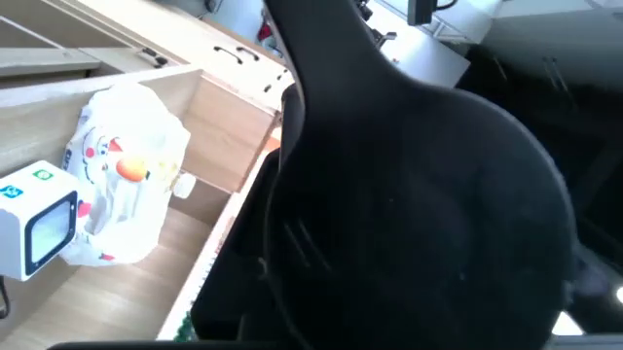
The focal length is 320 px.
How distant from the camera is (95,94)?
0.46m

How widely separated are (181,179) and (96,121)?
0.14 meters

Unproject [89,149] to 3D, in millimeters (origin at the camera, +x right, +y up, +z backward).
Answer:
(-306, 34, -438)

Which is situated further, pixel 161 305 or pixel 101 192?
pixel 161 305

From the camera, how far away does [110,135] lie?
441 millimetres

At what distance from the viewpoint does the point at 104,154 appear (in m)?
0.44

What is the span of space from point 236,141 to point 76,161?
0.57m

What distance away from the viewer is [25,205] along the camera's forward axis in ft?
1.14

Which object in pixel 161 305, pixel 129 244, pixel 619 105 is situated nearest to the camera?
pixel 129 244

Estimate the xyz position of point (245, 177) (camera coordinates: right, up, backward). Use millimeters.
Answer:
(-211, -13, -1054)

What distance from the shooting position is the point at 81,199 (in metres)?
0.44

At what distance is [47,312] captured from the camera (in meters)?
0.62

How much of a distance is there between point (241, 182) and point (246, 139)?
0.472 ft

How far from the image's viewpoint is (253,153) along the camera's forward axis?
101.9 cm

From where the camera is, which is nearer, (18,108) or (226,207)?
(18,108)

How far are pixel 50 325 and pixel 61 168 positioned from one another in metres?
0.36

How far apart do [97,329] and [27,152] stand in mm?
441

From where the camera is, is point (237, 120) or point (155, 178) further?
point (237, 120)

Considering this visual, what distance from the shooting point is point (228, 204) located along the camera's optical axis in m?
1.00

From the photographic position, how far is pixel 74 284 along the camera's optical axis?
0.69m

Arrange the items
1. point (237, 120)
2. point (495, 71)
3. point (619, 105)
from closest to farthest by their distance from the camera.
point (237, 120), point (619, 105), point (495, 71)

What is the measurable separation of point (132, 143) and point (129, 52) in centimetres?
40.0

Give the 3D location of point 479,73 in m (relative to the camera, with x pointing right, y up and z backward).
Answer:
(2.340, 1.380, -4.343)
